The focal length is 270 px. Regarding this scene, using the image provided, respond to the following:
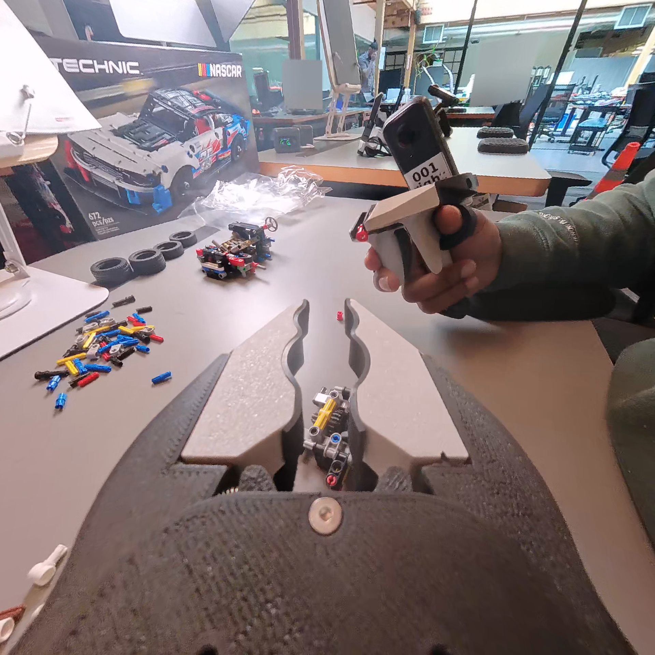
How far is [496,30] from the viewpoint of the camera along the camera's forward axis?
13.850 feet

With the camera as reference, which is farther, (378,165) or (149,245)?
(378,165)

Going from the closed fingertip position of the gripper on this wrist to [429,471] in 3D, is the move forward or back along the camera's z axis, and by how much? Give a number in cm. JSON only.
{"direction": "back", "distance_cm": 9.1}

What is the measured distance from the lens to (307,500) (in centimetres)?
5.2

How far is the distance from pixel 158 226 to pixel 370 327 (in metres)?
0.603

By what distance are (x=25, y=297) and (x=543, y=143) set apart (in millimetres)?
6542

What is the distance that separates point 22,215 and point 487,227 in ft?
9.084

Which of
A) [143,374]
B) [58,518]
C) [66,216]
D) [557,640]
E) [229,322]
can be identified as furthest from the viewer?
[66,216]

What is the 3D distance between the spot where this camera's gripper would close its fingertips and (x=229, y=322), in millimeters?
191

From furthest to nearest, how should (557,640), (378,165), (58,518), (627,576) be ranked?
(378,165) > (58,518) > (627,576) > (557,640)

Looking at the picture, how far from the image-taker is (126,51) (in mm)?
427

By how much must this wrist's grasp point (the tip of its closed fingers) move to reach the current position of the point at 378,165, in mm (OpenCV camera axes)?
(122, -369, 499)

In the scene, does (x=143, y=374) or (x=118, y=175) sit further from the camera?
(x=118, y=175)

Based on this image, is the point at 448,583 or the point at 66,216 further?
the point at 66,216

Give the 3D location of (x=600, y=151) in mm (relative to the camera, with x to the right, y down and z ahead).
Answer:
(4105, -2649, 4131)

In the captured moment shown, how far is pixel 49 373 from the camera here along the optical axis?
0.249 meters

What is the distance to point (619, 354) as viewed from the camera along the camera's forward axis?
0.261 metres

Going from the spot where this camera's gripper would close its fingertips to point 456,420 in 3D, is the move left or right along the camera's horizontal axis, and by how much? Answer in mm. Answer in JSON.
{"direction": "right", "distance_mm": 34}

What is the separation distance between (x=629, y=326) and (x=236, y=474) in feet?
1.407

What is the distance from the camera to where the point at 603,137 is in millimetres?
4190

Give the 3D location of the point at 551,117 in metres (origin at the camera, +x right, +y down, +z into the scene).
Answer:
(3.773, -3.538, 4.622)

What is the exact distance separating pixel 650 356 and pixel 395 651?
0.321 metres

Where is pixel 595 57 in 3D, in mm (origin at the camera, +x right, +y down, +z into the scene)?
(4264, -4291, 4373)

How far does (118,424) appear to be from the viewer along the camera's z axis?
215 mm

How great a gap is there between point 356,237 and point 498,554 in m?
0.154

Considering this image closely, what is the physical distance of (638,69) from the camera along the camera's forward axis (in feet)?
13.527

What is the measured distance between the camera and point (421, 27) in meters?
4.805
